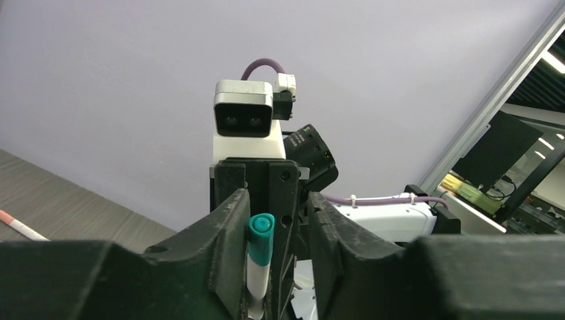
grip width for the teal pen cap (mm): 11
